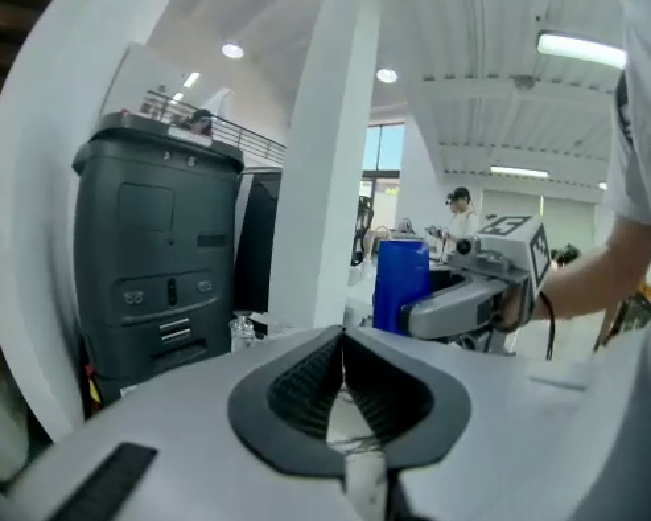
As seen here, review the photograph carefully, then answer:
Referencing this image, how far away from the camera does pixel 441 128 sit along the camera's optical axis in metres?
2.544

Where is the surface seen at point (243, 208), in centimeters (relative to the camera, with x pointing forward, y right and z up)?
(98.6, -43.4, 26.5)

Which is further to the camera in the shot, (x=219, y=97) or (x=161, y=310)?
(x=219, y=97)

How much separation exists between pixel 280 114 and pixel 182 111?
126.30 inches

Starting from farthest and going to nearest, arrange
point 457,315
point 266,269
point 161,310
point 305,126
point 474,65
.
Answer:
point 474,65, point 266,269, point 305,126, point 161,310, point 457,315

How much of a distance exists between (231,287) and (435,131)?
342.8cm

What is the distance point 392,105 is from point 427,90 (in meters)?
4.028

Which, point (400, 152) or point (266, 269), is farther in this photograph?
point (400, 152)

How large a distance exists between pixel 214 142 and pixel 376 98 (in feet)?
19.946

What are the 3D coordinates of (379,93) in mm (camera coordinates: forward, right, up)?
(4196, 1472, 4560)

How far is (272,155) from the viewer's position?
6199 millimetres

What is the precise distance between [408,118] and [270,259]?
20.612 ft

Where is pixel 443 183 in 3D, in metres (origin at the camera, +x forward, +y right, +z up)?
(4.613, 3.197, 2.023)

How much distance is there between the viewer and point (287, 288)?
743 mm

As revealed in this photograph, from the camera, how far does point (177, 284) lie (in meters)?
0.562

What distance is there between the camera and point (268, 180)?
0.914m

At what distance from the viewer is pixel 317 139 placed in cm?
59.5

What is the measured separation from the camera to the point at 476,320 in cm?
13.1

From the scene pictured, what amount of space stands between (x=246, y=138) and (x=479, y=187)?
268.83 inches

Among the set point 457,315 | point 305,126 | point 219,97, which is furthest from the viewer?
point 219,97

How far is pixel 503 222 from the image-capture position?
18.0 centimetres

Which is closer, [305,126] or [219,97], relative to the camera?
[305,126]

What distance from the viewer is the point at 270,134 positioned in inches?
222.63
